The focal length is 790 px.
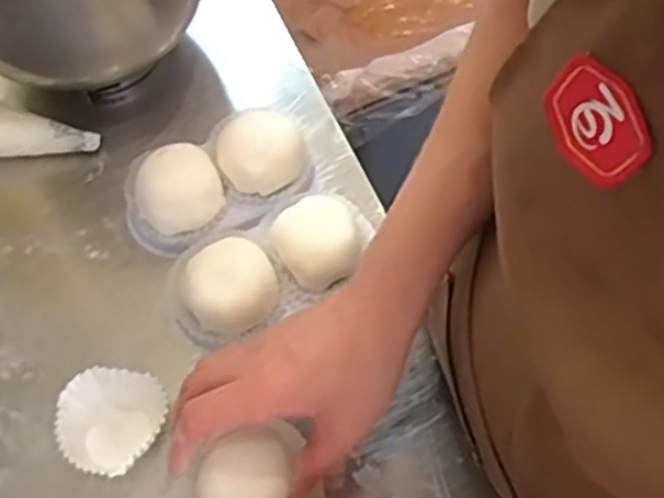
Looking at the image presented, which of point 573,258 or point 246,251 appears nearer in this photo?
point 573,258

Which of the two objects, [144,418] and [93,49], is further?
[93,49]

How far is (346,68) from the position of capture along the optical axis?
1029 mm

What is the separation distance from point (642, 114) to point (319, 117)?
425 millimetres

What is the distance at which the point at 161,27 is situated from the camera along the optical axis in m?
0.58

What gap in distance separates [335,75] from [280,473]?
63.3cm

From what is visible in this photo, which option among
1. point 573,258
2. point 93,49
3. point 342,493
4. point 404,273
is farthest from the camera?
point 93,49

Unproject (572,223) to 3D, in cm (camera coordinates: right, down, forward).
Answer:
(8.3, -1.0, 27.5)

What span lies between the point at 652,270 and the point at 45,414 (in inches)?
16.45

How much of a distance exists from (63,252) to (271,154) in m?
0.17

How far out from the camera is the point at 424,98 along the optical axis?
104.8cm

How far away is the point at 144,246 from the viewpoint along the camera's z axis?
58.3 cm

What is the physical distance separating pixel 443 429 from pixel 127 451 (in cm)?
19.5

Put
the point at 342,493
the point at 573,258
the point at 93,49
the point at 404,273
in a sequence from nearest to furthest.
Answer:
the point at 573,258 < the point at 404,273 < the point at 342,493 < the point at 93,49

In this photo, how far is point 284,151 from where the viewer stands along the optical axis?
1.903 feet

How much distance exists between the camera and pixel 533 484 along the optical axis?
367 mm

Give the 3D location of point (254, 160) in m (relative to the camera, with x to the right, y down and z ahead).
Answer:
(-0.057, -0.065, 0.567)

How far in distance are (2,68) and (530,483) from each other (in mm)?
452

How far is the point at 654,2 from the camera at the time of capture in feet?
0.73

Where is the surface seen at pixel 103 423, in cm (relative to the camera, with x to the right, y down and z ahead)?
(-14.3, 10.7, 50.7)

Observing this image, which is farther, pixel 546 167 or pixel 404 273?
pixel 404 273

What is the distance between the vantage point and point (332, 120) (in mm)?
651

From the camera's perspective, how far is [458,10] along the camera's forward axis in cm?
107.9
